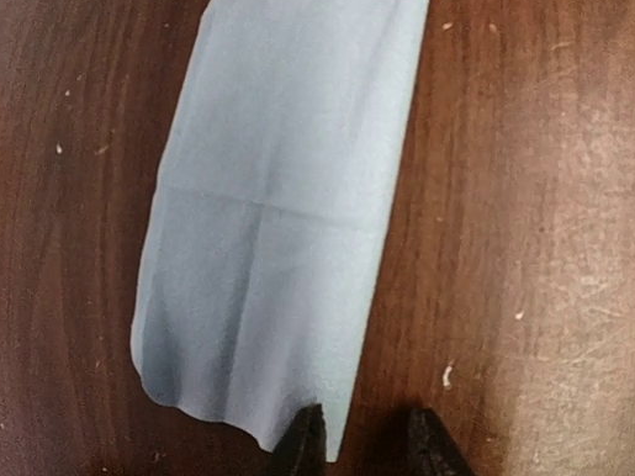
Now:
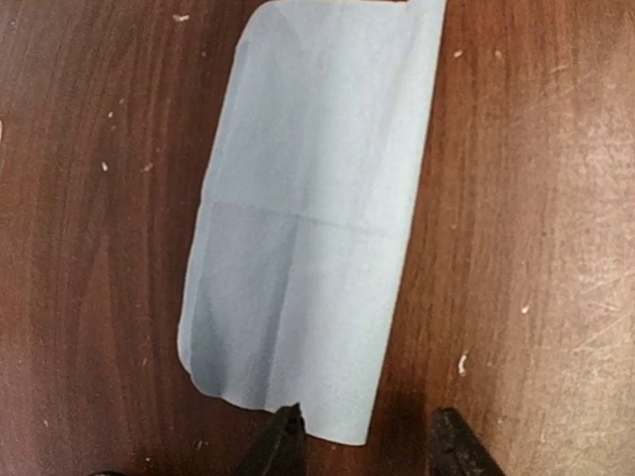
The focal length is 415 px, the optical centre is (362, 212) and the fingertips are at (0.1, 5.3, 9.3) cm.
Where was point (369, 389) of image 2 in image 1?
[340, 402]
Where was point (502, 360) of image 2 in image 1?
[492, 372]
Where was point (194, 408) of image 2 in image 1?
[147, 418]
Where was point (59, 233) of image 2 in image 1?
[13, 222]
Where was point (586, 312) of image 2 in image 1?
[587, 319]
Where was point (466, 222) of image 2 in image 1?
[454, 215]
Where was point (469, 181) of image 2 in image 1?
[457, 168]
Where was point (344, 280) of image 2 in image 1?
[311, 278]
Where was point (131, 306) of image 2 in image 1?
[83, 302]
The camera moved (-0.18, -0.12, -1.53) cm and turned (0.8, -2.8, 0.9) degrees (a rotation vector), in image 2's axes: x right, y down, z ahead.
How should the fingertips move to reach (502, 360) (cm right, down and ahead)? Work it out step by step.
In image 1: (492, 372)
Lens distortion: large, but it has little effect on this depth
With the camera's turn undone = (492, 372) rotated by (-0.8, 2.8, -0.9) degrees = (518, 379)
Disparity in y = 379 - 360 = 19 px
Pixels from centre = 379 - 212 = 167 px
Depth = (focal length × move down - pixels from centre × move ahead) / disparity = (415 × (-0.12) - 167 × (-1.53)) / 19 = (-49.8 - (-255.51)) / 19 = 205.71 / 19 = 10.8 cm
Right of the camera ≈ 4.0 cm
Down from the camera ≈ 4.2 cm
Offset = (right, down, depth) - fingertips = (4.0, 4.2, 10.8) - (0.1, 5.3, 9.3) = (3.9, -1.1, 1.5) cm
Would closing now pinch that exact spot? no
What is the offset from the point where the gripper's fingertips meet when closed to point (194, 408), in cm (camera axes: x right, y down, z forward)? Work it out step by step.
In image 1: (147, 418)
Lens distortion: too large to triangulate
Estimated depth ≈ 12.6 cm
Right of the camera ≈ -5.9 cm
Down from the camera ≈ 6.9 cm
Offset = (right, down, depth) - fingertips = (-5.9, 6.9, 12.6) - (0.1, 5.3, 9.3) = (-6.0, 1.6, 3.3) cm
Would closing now pinch that exact spot? no
